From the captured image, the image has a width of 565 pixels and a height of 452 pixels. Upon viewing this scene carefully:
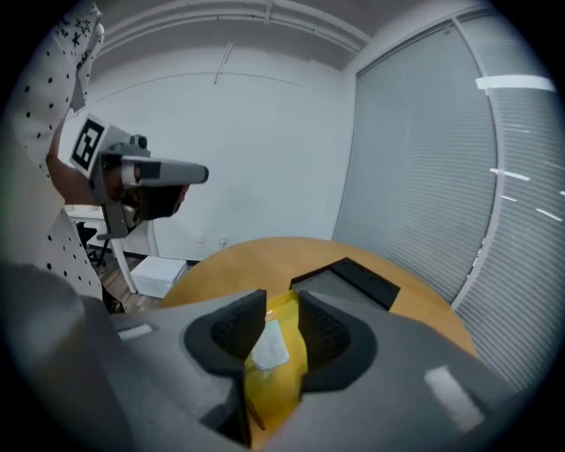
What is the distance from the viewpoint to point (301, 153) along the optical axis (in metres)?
1.22

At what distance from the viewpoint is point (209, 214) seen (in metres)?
1.22

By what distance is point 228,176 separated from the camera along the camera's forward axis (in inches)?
45.52

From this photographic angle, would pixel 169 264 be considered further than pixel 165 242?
No

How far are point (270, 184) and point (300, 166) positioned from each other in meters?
0.35

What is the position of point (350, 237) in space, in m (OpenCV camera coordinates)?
(0.582, 0.111, 1.092)

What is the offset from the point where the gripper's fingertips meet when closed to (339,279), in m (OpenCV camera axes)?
(0.165, 0.100, 0.238)

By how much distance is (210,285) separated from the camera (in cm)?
31.6

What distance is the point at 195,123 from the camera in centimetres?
94.4

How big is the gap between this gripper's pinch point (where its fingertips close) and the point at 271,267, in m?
0.36

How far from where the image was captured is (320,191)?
1.36 meters

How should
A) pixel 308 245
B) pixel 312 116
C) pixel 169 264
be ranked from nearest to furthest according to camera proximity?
pixel 308 245
pixel 169 264
pixel 312 116

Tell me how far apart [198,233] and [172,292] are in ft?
3.83

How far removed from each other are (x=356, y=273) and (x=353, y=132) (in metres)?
1.29

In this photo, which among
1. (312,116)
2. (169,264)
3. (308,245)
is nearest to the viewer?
(308,245)

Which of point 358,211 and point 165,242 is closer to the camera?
point 358,211

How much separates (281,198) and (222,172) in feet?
2.01

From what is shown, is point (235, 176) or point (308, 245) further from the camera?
point (235, 176)

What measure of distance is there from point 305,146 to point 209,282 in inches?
53.51

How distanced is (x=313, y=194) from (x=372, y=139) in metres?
0.74

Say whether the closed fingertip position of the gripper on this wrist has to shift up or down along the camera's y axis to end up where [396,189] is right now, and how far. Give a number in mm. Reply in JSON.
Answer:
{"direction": "up", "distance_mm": 280}

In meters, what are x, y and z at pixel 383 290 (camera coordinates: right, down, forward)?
(0.265, 0.172, 0.284)

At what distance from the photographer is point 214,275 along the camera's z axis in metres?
0.35

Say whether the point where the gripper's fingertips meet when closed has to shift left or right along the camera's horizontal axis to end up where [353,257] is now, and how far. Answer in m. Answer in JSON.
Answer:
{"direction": "right", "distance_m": 0.365}

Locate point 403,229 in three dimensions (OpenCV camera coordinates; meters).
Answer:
(0.710, 0.028, 0.628)

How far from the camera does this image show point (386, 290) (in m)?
0.28

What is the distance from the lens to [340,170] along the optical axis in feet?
4.28
